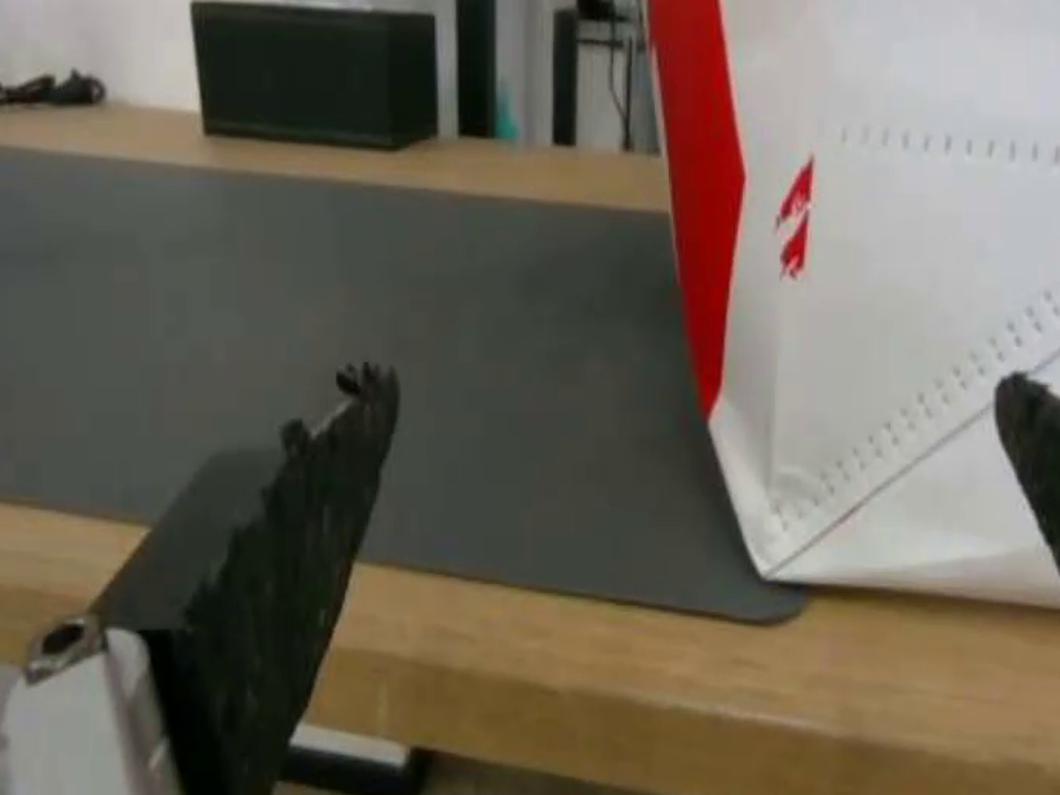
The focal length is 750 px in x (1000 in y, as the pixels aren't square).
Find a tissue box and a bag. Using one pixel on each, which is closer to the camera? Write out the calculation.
Tissue box: at (290, 73), depth ≈ 73.8 cm
Bag: at (1019, 108), depth ≈ 17.7 cm
Compare the depths: 17.7 < 73.8
Closer to the camera: bag
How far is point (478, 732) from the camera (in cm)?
21.2
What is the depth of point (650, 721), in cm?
19.9
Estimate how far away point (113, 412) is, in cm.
31.4
